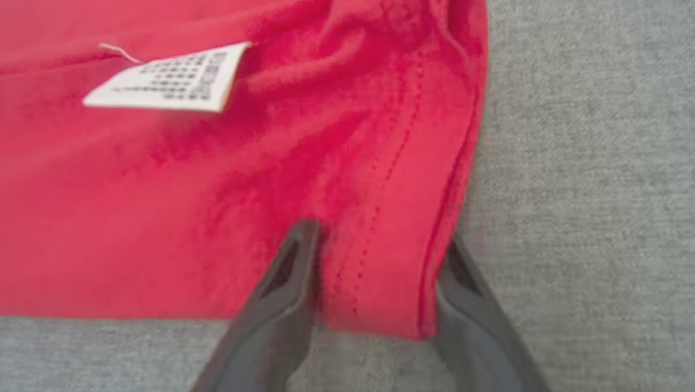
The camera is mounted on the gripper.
point <0, 123> or point <238, 171> farther away	point <0, 123>
est. distance point <0, 123> to point <296, 89>	0.10m
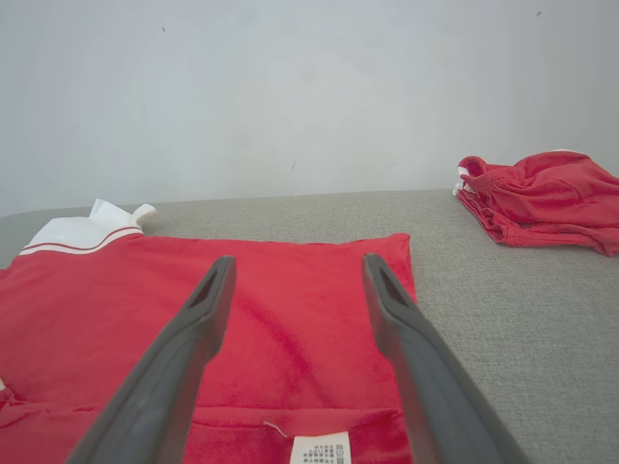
point <66, 104> or point <434, 279> farther away	point <66, 104>
est. distance point <12, 49> to point <492, 84>	0.88m
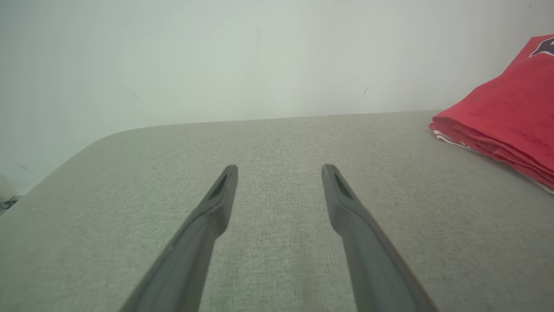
point <254, 228> or point <465, 58> farther away	point <465, 58>
est. distance point <88, 290> to point <254, 228>	0.14m
